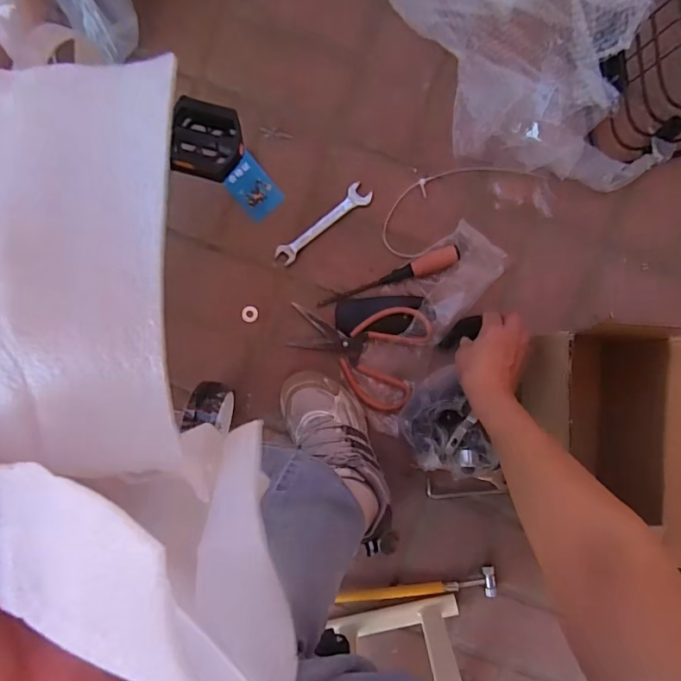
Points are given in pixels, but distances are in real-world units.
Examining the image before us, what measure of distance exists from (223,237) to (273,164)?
0.120 m

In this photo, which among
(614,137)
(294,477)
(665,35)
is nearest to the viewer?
(294,477)

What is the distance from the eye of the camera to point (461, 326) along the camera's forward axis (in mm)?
652

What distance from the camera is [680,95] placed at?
1.848ft

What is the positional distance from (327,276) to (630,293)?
0.423m

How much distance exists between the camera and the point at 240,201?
2.222 ft

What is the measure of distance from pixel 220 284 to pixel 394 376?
10.75 inches

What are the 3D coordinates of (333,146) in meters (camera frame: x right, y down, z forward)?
(-0.007, -0.261, 0.686)

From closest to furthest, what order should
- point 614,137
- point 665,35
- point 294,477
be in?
point 294,477, point 665,35, point 614,137

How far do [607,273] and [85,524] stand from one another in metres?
0.714

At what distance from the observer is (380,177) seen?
68.1 cm

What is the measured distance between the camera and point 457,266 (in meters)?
0.671

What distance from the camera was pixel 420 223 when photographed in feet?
2.202

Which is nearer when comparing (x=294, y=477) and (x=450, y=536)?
(x=294, y=477)

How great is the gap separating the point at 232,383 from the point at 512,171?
0.476 metres

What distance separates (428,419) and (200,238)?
1.282 feet

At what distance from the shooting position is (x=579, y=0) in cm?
58.2

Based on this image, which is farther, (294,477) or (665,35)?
(665,35)

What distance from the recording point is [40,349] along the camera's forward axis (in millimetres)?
134

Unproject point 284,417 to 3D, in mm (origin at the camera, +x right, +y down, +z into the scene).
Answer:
(-74, 104, 649)

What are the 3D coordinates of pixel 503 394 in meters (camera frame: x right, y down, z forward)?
(0.167, 0.055, 0.485)

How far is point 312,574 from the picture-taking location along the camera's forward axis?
0.334 meters
